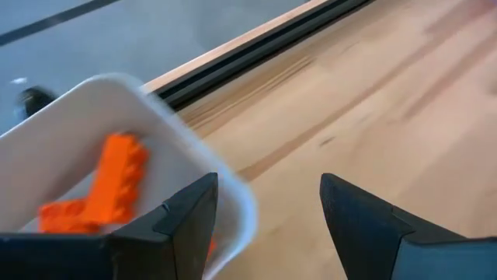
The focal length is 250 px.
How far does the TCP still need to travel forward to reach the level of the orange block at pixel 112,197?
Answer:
59 mm
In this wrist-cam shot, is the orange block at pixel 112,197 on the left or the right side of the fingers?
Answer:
left
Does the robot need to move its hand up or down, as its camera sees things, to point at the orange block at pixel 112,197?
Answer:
down
